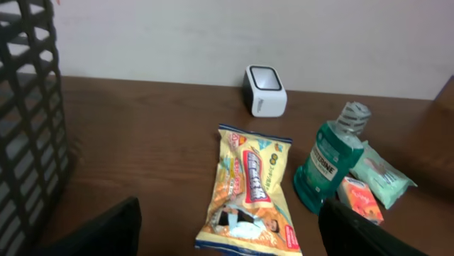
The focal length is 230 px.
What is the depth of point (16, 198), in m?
0.195
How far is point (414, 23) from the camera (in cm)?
67.3
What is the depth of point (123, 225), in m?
0.084
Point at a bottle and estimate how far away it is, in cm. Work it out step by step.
Pixel: (338, 149)
Edge pixels: (315, 144), (352, 167)
Span in pixels = sqrt((352 - 315)^2 + (167 - 144)^2) = 44 px
True span ≈ 5.9 cm
Depth = focal length * true span / span in pixels = 230 * 5.9 / 44 = 30.8 cm
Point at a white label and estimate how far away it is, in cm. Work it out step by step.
Pixel: (327, 169)
Edge pixels: (311, 151), (333, 176)
Span in pixels = sqrt((333 - 311)^2 + (176 - 151)^2) = 33 px
True span ≈ 4.9 cm
Depth = focal length * true span / span in pixels = 230 * 4.9 / 33 = 34.2 cm
